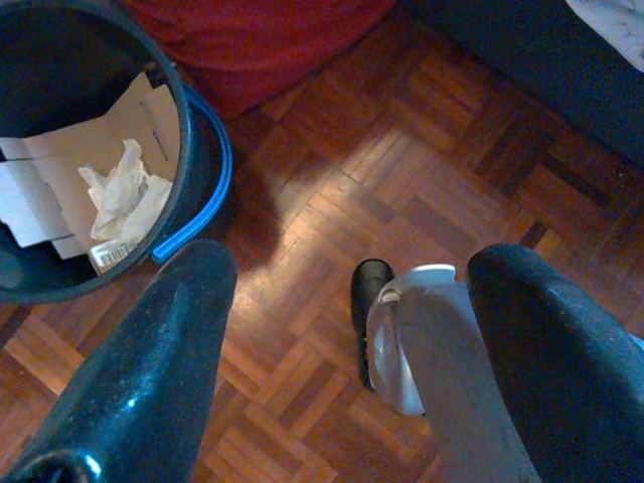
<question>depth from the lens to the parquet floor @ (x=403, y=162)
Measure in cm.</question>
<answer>Around 63 centimetres</answer>
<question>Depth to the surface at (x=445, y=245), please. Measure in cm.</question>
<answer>Around 62 centimetres</answer>
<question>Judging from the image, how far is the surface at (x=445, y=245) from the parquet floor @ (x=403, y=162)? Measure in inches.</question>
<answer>Around 6 inches</answer>
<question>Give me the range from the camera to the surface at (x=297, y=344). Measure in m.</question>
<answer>Around 0.62 metres</answer>
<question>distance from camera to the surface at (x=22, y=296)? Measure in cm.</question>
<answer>Around 37 centimetres</answer>
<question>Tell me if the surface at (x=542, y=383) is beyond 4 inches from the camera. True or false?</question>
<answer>False</answer>
